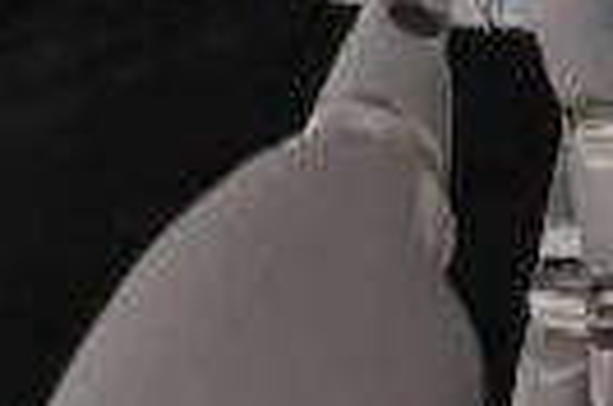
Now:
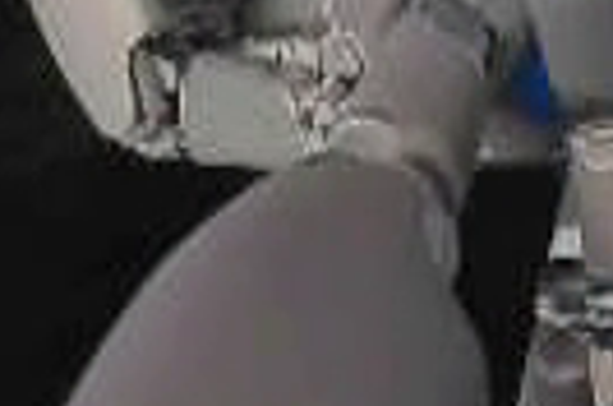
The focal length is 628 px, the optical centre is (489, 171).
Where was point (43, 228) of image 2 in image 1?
[159, 126]
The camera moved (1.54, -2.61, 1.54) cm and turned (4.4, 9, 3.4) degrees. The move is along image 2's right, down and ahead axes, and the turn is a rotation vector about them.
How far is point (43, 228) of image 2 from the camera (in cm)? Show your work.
In image 1: (159, 126)
Lens distortion: too large to triangulate
Depth by eye: about 87.0 cm
